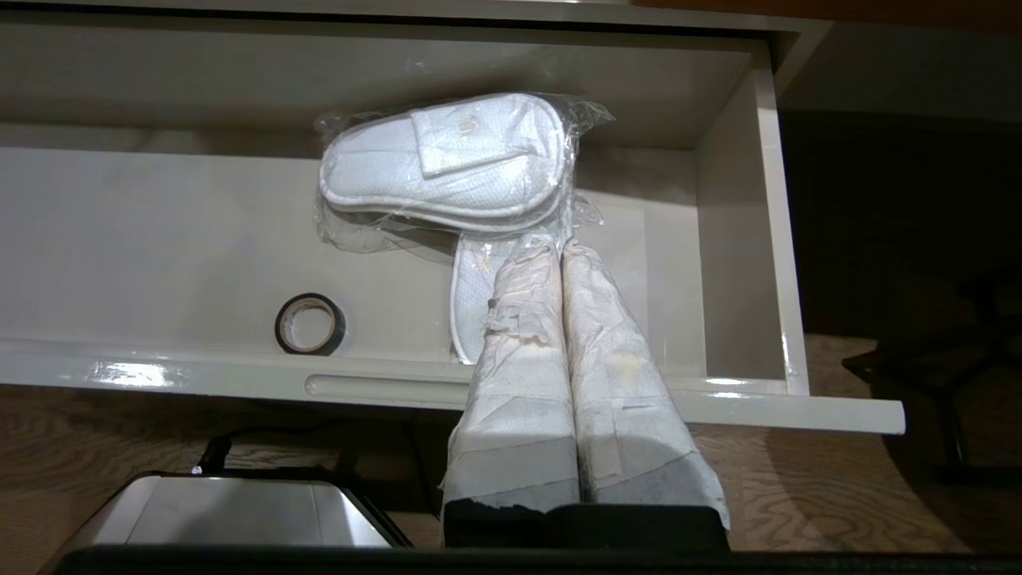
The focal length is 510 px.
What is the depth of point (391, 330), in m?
0.473
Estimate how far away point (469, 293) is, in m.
0.455
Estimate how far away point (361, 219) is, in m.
0.497
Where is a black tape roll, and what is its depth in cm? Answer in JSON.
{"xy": [303, 302], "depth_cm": 47.3}
